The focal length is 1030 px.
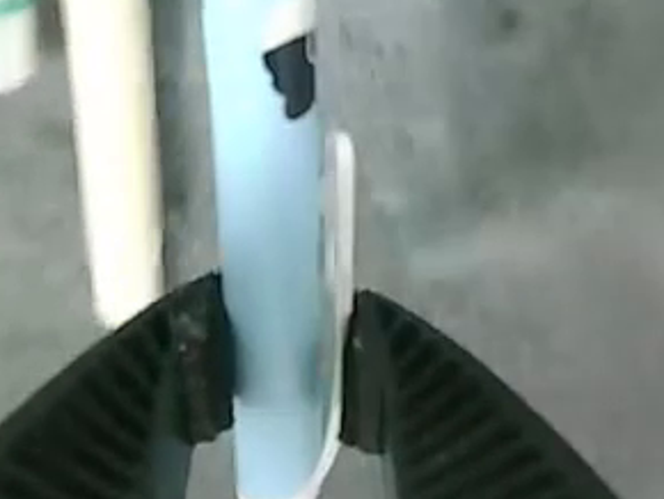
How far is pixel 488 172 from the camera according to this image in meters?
0.175

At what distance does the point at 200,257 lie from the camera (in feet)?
0.603

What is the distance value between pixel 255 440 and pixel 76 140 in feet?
0.223

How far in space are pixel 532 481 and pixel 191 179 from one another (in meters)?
0.096

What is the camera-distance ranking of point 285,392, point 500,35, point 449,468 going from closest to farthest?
point 449,468, point 285,392, point 500,35

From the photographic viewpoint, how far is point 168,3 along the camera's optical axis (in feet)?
0.532

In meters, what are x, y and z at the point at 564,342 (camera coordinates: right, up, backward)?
(0.043, -0.017, -0.192)

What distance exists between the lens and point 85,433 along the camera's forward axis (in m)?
0.103

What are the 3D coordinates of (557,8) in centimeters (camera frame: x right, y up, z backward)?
(3.6, 3.8, -16.1)

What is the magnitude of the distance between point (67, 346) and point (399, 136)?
0.241 ft

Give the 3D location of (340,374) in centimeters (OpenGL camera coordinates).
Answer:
(0.1, -1.6, -13.2)

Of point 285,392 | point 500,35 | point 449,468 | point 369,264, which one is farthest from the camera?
point 369,264

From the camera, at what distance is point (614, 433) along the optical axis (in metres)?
0.202

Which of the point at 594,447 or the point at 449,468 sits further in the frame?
the point at 594,447

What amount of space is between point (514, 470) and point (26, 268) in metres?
0.114

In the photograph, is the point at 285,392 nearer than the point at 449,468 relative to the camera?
No

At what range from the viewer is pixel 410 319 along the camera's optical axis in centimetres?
12.6

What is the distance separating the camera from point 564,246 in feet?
0.597

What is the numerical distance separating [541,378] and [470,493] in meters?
0.101

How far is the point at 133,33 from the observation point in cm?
15.5

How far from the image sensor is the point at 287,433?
13.2 cm

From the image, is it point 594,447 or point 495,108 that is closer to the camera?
point 495,108

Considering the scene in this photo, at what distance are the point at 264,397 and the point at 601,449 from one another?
0.098 metres
